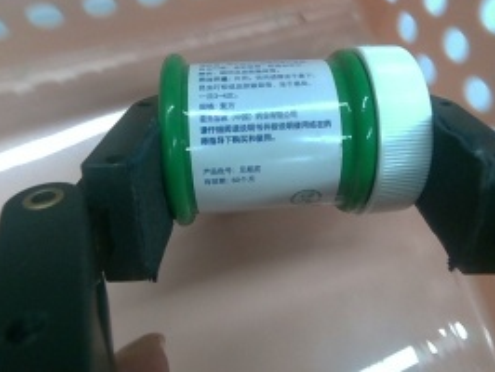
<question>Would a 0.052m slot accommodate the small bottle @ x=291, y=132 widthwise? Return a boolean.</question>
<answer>True</answer>
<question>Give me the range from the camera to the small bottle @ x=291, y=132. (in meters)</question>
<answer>It's roughly 0.086m from the lens.</answer>
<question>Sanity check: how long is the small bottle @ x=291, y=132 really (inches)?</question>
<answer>I make the small bottle @ x=291, y=132 about 2.3in.</answer>
